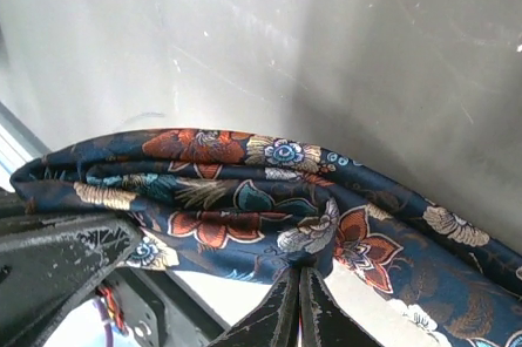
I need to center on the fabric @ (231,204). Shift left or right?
Left.

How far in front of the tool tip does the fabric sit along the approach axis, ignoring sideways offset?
Around 0.011 metres.

